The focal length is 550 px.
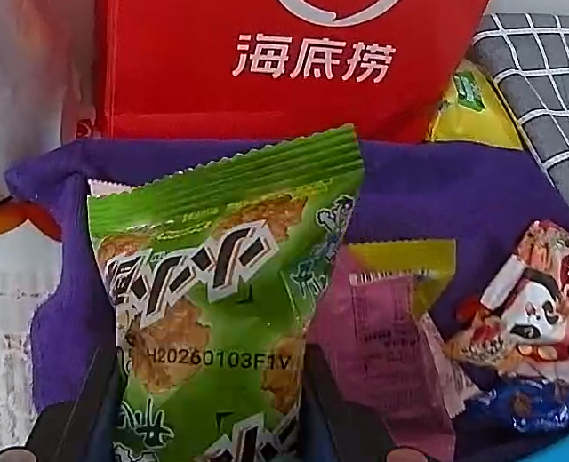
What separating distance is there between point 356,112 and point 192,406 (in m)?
0.270

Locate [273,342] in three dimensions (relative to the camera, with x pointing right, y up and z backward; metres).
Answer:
(-0.002, -0.020, -0.097)

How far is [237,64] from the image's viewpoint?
0.927 ft

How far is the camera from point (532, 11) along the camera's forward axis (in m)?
0.461

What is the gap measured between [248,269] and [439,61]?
27.5cm

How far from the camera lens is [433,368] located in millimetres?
220

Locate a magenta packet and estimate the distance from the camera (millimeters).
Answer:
(383,341), 212 millimeters

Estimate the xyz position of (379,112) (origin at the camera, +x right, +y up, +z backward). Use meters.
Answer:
(0.062, 0.075, -0.342)

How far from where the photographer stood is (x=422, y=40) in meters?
0.306

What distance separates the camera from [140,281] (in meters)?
0.098

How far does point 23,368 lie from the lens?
8.83 inches

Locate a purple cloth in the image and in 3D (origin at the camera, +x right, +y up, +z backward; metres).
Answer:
(468, 181), at (0.132, 0.034, -0.376)

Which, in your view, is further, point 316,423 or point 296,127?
point 296,127

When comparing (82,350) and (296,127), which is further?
(296,127)

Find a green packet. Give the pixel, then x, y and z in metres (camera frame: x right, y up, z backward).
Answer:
[219, 314], at (-0.011, -0.015, -0.096)

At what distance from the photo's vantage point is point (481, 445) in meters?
0.241

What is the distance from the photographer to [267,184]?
104 millimetres

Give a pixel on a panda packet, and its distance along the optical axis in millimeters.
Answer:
(539, 314), 239 millimeters

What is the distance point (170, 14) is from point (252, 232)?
18.6 cm

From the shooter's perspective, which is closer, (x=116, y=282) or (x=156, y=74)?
(x=116, y=282)

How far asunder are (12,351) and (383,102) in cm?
25.7
